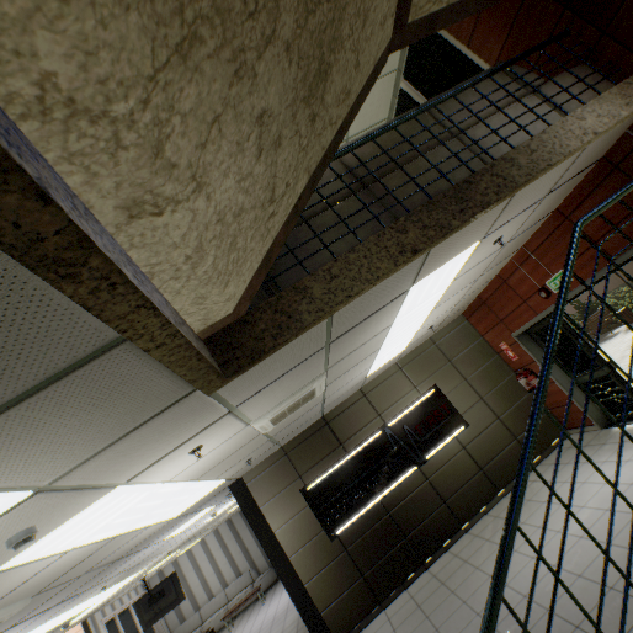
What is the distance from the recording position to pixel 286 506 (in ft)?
25.3

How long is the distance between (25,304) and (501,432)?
28.8 feet

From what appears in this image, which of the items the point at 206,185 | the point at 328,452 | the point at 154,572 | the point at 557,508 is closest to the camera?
the point at 206,185

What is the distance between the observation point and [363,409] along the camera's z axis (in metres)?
8.35

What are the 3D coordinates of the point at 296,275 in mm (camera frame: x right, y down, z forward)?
(-152, -327, 3068)

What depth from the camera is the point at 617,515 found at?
4.68m

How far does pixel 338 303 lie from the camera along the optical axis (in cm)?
260

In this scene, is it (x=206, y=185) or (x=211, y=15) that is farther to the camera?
(x=206, y=185)

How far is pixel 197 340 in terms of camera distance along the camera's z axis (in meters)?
2.15

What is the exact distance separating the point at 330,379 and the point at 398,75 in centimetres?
527

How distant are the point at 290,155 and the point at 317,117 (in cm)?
40

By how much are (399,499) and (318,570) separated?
1932mm

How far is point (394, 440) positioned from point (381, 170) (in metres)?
6.07

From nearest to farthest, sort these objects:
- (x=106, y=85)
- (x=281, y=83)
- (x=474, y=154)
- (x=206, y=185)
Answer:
1. (x=106, y=85)
2. (x=206, y=185)
3. (x=281, y=83)
4. (x=474, y=154)

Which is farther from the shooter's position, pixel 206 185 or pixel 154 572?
pixel 154 572

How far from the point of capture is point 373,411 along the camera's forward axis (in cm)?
833

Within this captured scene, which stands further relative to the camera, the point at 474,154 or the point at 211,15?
the point at 474,154

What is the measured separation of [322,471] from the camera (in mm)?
7934

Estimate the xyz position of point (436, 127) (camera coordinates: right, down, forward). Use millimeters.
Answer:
(1160, -1821, 3665)

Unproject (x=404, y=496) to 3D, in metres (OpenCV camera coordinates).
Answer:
(1.72, 3.48, 7.75)

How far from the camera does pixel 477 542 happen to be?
22.3 ft

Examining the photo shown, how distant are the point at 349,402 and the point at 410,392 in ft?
4.41

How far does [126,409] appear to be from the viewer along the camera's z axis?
2.13 meters
